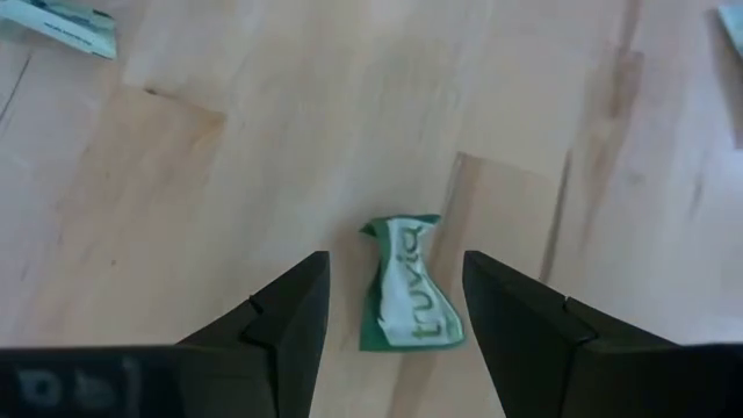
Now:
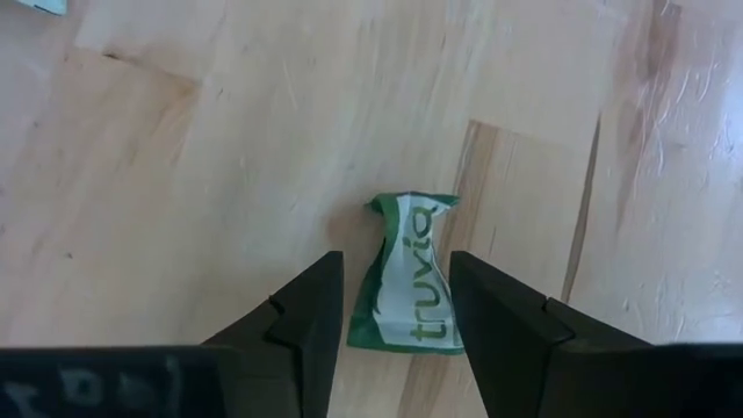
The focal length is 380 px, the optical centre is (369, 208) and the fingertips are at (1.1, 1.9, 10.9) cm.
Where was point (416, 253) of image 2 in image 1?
[408, 266]
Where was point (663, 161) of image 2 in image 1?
[625, 188]
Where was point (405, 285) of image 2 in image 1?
[402, 294]
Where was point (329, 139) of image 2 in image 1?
[334, 168]
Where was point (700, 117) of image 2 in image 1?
[658, 150]
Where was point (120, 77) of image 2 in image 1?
[158, 110]
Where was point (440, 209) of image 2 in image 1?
[425, 228]
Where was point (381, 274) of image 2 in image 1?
[381, 287]
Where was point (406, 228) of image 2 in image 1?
[398, 246]
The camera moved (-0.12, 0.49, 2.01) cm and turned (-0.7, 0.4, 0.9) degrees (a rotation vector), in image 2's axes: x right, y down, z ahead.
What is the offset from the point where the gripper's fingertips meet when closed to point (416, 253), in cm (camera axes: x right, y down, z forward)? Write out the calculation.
In image 1: (408, 266)
Lens distortion: small
Without the rotation = (408, 266) rotated by (0.7, -0.4, -0.9) degrees = (406, 261)
Shift in x = 406 - 416 = -10 px
Pixels from centre = 406 - 369 = 37 px
Depth = (focal length × move right - pixels from centre × move ahead) / shift = (380 × (-0.12) - 37 × 2.01) / (-10) = (-45.6 - 74.37) / (-10) = -119.97 / (-10) = 12.0 cm
Right of the camera = (x - centre x) × depth / focal length = (416 - 369) × 12.0 / 380 = 1.5 cm
Down from the camera = (y - centre y) × depth / focal length = (253 - 208) × 12.0 / 380 = 1.4 cm
Offset = (right, down, depth) - fingertips = (1.5, 1.4, 12.0) - (1.1, 1.9, 10.9) = (0.4, -0.5, 1.1) cm
Between the fingers? maybe
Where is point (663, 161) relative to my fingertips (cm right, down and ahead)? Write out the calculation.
In image 1: (625, 188)
Lens distortion: small
Without the rotation = (625, 188) rotated by (0.7, -0.4, -0.9) degrees = (621, 179)
Shift in x = 621 - 663 = -42 px
Pixels from centre = 621 - 369 = 252 px
Depth = (focal length × move right - pixels from centre × move ahead) / shift = (380 × (-0.12) - 252 × 2.01) / (-42) = (-45.6 - 506.52) / (-42) = -552.12 / (-42) = 13.1 cm
Right of the camera ≈ 10.3 cm
Down from the camera ≈ -1.6 cm
Offset = (right, down, depth) - fingertips = (10.3, -1.6, 13.1) - (1.1, 1.9, 10.9) = (9.2, -3.5, 2.2) cm
Between the fingers? no
